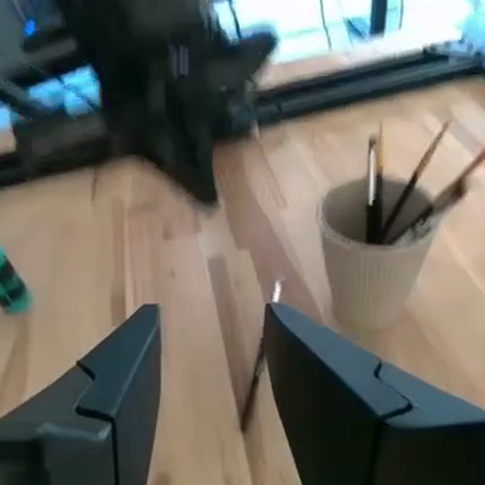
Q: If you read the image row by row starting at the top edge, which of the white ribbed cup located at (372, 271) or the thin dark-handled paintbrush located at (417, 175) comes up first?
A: the thin dark-handled paintbrush
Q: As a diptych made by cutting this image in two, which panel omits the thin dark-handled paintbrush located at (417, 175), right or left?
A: left
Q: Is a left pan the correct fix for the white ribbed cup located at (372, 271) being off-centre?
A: no
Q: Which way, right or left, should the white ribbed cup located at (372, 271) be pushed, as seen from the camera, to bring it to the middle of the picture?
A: left
